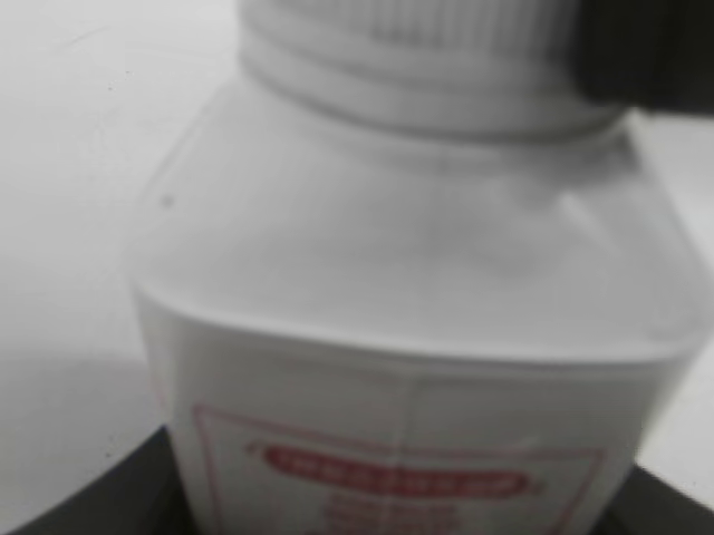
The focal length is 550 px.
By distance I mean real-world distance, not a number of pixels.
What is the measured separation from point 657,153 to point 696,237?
62 mm

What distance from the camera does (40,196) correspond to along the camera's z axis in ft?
0.654

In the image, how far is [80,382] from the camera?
0.474ft

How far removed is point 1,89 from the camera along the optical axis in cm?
25.2

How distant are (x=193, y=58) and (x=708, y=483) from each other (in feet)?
0.925

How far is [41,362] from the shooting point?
14.8cm

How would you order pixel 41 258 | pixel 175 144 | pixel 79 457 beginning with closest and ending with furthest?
pixel 79 457 → pixel 41 258 → pixel 175 144

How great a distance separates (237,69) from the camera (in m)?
0.286

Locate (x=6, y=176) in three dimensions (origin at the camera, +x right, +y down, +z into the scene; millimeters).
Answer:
(-131, -27, 206)

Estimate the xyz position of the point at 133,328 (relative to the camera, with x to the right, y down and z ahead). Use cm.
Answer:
(-6.4, 2.3, 15.9)

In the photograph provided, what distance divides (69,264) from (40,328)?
0.085 feet

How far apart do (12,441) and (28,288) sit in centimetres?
5.3

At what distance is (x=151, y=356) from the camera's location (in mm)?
153

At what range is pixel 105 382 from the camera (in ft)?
0.476

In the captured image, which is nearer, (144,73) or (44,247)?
(44,247)

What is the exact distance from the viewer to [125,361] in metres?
0.151

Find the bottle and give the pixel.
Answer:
(412, 323)

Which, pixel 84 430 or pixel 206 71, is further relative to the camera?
pixel 206 71
